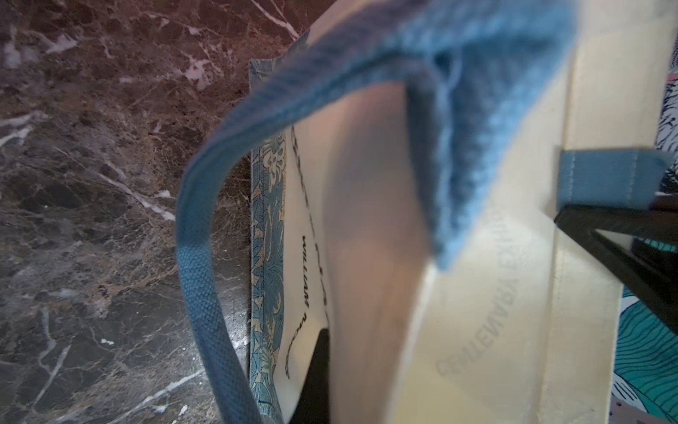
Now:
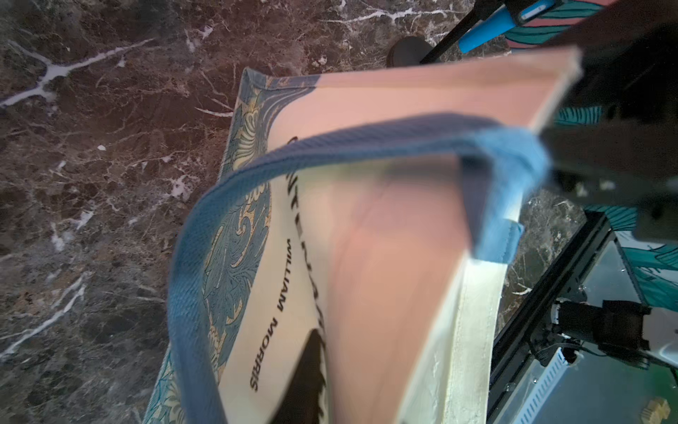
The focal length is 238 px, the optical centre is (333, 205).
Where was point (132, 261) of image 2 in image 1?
[107, 128]
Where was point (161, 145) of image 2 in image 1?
[193, 11]
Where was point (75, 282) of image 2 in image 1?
[18, 118]
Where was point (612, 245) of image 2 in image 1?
hidden
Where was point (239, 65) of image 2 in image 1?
out of view
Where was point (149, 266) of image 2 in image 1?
[126, 144]
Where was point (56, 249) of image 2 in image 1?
[7, 63]
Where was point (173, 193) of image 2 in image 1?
[187, 73]
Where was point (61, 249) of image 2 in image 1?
[14, 67]
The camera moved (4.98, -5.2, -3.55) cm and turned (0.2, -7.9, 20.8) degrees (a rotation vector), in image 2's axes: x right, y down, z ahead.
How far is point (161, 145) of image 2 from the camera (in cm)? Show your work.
Match in image 1: (193, 11)
Lens distortion: small, but non-square pixels can throw off triangulation
Depth by eye ≈ 28.1 cm
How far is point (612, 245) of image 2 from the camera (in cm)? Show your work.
Match in image 1: hidden, so can't triangulate
Depth by eye ≈ 58.7 cm
